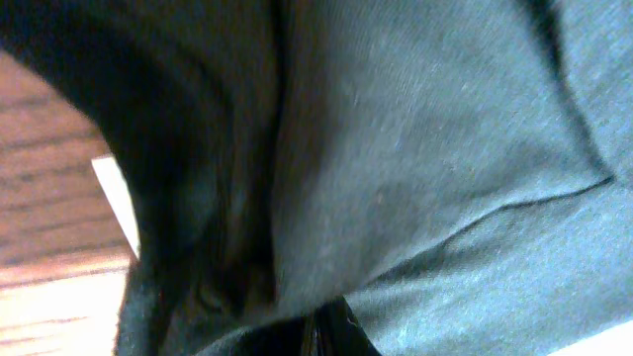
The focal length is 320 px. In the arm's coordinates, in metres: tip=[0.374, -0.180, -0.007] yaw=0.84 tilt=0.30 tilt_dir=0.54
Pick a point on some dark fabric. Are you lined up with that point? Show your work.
Dark fabric: at (370, 144)
Where the gripper would land: (314, 292)
Gap right in the image ≈ 0.012 m
Gap up in the image ≈ 0.046 m
Image right, in the arm's axes = (cos(yaw), sin(yaw)) = (cos(0.84), sin(0.84)) = (0.667, 0.745)
Image up, in the arm's axes = (-sin(yaw), cos(yaw)) = (-0.745, 0.667)
Move = gap right × image right + gap up × image up = 0.012 × (0.667, 0.745) + 0.046 × (-0.745, 0.667) = (-0.026, 0.040) m
New position = tip + move = (0.374, -0.180) + (-0.026, 0.040) = (0.348, -0.140) m
Distance to move = √((-0.026)² + 0.040²) = 0.048 m
Lined up (within 0.02 m)? 0.048 ≥ 0.02, so no
